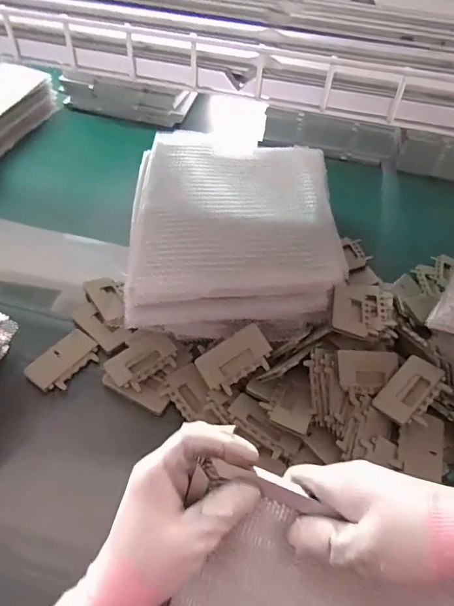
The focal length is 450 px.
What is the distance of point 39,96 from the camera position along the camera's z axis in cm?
94.7

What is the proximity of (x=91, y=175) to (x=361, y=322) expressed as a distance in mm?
829

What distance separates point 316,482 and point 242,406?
23.5 centimetres

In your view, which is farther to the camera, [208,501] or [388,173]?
[388,173]

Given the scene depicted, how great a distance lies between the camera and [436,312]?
532mm

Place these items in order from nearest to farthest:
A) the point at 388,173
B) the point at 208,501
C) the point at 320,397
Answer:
the point at 208,501 < the point at 320,397 < the point at 388,173

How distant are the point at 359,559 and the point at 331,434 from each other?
0.25 meters

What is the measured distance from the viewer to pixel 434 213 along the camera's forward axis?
804mm

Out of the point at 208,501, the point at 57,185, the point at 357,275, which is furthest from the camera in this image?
the point at 57,185

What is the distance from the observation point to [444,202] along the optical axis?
83.0cm

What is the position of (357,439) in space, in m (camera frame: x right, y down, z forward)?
(0.139, 0.145, 0.478)

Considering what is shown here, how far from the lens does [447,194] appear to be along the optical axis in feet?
2.79

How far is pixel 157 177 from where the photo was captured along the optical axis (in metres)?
0.65

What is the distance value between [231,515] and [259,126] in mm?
896

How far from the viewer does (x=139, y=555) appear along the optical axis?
0.26 metres

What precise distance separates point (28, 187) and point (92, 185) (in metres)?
0.15

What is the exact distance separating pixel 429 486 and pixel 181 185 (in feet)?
1.63

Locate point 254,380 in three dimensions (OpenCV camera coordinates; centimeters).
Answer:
(3.2, 9.1, 53.2)

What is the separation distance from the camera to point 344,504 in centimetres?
26.8

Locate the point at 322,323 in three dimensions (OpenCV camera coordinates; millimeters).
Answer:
(118, 25, 556)

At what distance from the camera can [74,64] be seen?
0.32m

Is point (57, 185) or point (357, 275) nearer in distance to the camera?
point (357, 275)

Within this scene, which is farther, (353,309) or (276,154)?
(276,154)
